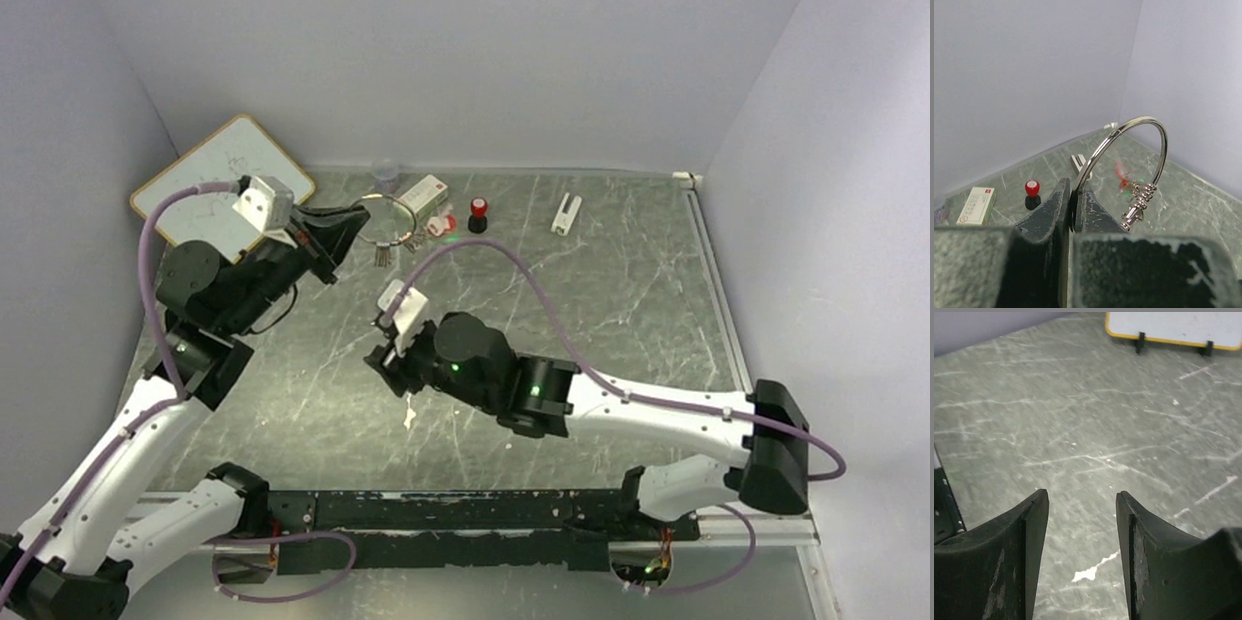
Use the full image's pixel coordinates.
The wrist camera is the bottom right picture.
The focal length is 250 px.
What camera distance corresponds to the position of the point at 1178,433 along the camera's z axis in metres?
0.46

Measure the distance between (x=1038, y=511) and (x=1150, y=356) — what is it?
1.702ft

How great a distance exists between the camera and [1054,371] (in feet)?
1.68

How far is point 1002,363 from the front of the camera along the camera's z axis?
51.4 centimetres

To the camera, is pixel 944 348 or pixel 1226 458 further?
pixel 944 348

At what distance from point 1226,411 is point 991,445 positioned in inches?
17.75

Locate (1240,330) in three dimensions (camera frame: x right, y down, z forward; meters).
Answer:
(0.324, -0.287, 0.521)

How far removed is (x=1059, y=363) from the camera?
52.0cm

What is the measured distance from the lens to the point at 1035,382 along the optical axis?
497mm

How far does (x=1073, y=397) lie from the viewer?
48.6 centimetres

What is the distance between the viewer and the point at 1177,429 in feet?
1.53

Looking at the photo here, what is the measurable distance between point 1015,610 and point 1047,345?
55.3 cm

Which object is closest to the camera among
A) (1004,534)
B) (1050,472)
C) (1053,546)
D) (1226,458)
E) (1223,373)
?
(1004,534)

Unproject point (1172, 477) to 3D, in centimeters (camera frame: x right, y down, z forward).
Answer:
(14.3, 2.0, 42.6)

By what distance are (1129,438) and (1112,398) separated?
9.3 centimetres

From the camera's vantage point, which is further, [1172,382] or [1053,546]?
[1172,382]

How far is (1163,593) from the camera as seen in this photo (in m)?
0.06
